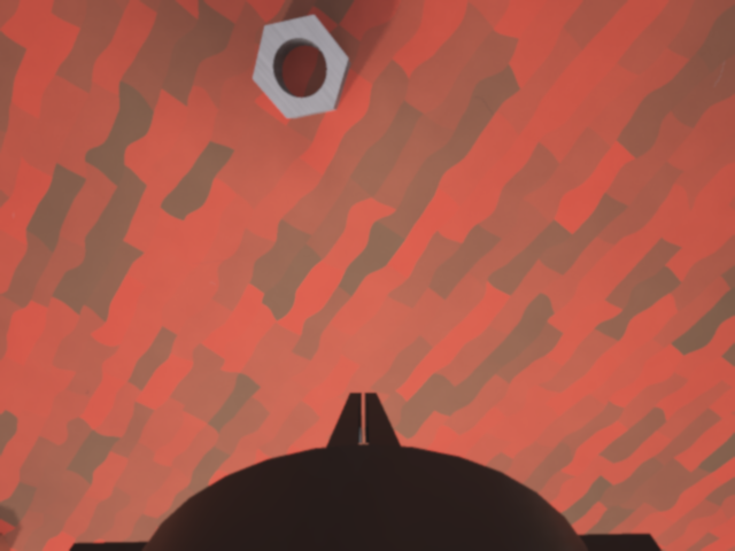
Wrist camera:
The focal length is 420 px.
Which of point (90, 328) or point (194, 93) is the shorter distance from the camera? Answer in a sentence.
That's point (194, 93).

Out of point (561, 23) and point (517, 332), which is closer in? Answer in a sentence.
Point (561, 23) is closer.

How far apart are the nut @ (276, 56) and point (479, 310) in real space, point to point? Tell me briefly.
Best guess: 5.7 inches.

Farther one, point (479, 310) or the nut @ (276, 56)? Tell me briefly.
Probably point (479, 310).

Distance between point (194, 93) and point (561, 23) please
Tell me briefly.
Around 5.9 inches.

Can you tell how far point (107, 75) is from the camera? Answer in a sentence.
I'd say 6.9 inches.

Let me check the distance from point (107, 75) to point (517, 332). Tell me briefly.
Looks like 8.6 inches.

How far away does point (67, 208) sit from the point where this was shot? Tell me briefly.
Approximately 7.6 inches.

